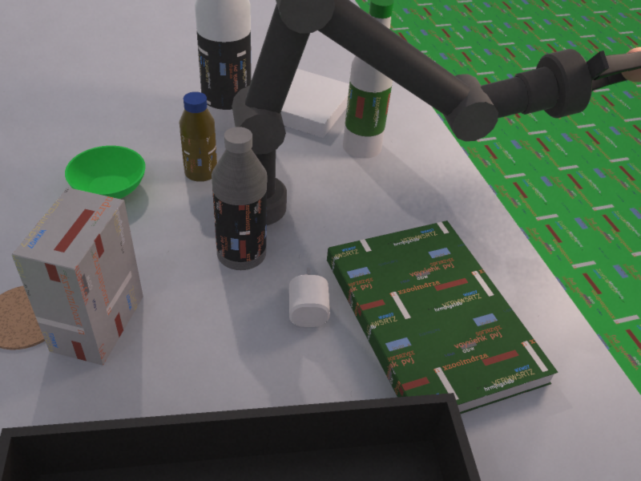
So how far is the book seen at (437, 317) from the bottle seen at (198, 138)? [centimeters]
39 cm

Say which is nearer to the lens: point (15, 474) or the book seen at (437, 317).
point (15, 474)

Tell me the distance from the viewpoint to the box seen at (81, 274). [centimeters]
60 cm

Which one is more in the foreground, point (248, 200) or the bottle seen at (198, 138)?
point (248, 200)

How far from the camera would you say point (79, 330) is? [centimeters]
65 cm

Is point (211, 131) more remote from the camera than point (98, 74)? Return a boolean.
false

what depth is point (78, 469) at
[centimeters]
60 cm

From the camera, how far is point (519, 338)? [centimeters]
72 cm

